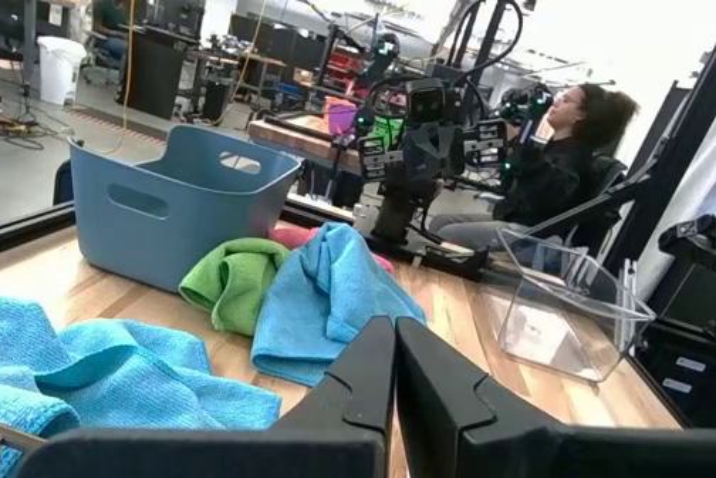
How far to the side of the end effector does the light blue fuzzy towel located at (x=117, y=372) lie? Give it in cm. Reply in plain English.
Relative to the jaws, the side-to-side position of the light blue fuzzy towel located at (x=117, y=372) is 14.8 centimeters left.
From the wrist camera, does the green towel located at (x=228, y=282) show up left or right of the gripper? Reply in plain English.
In the photo, the green towel located at (x=228, y=282) is found to the left of the gripper.
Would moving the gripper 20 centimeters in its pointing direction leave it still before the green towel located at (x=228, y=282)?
Yes.
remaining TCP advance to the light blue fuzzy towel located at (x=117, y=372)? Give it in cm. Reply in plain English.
The fingertips would draw level with the light blue fuzzy towel located at (x=117, y=372) after a forward move of 12.9 centimeters.
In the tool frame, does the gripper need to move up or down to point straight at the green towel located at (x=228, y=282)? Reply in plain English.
In the gripper's frame, pointing straight at the green towel located at (x=228, y=282) requires the gripper to move down.
